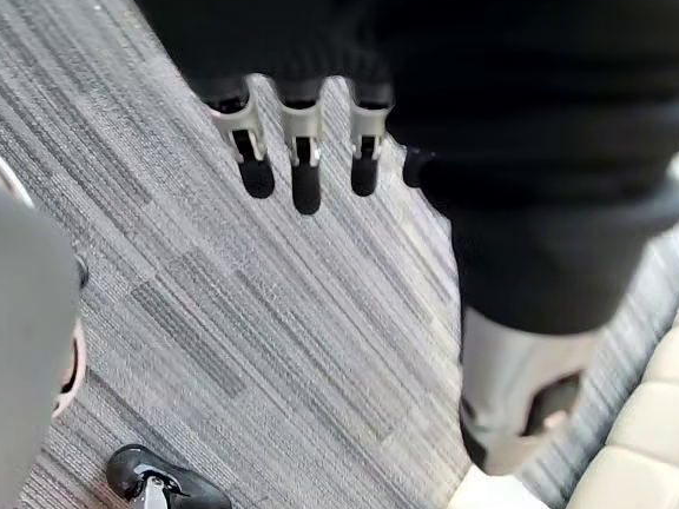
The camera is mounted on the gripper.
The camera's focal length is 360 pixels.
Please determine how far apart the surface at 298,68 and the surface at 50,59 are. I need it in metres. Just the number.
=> 0.608
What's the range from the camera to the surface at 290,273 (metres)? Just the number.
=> 0.613
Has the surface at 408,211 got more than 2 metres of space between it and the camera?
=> no
